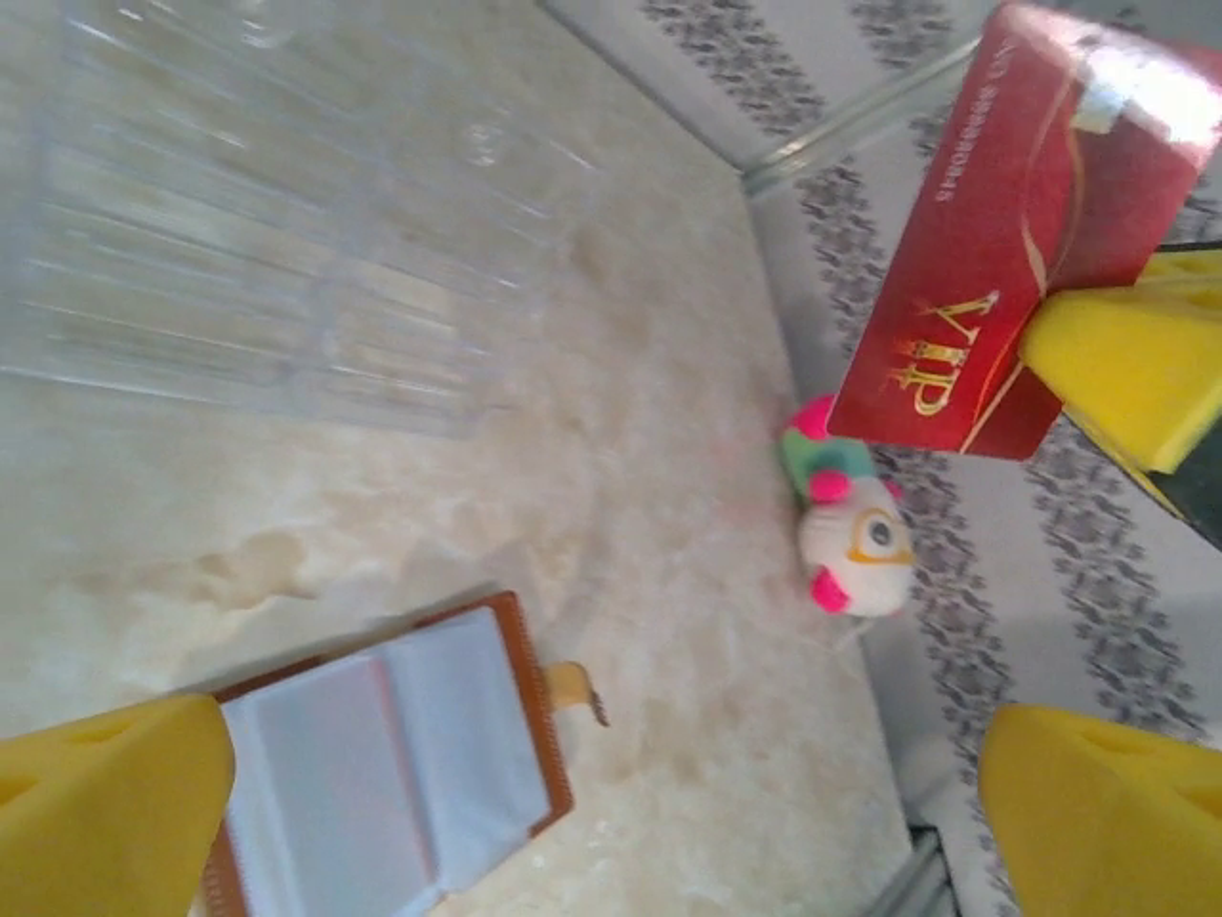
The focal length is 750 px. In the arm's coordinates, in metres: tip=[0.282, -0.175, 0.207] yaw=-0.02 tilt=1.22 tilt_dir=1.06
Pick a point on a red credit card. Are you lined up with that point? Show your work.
Red credit card: at (1083, 125)
Going straight down, the gripper lands at: (29, 815)
Offset right in the picture ≈ 0.044 m
Offset up in the picture ≈ 0.105 m
Picture right, in the arm's axes = (cos(yaw), sin(yaw)) = (cos(-0.02), sin(-0.02)) = (1.000, -0.020)
Picture up, in the arm's axes = (-sin(yaw), cos(yaw)) = (0.020, 1.000)
Move = offset right × picture right + offset up × picture up = 0.044 × (1.000, -0.020) + 0.105 × (0.020, 1.000) = (0.046, 0.104) m
Goal = tip + move = (0.282, -0.175) + (0.046, 0.104) = (0.328, -0.071) m
Distance to move = √(0.046² + 0.104²) = 0.114 m
Lined up (within 0.02 m)? 0.114 ≥ 0.02, so no
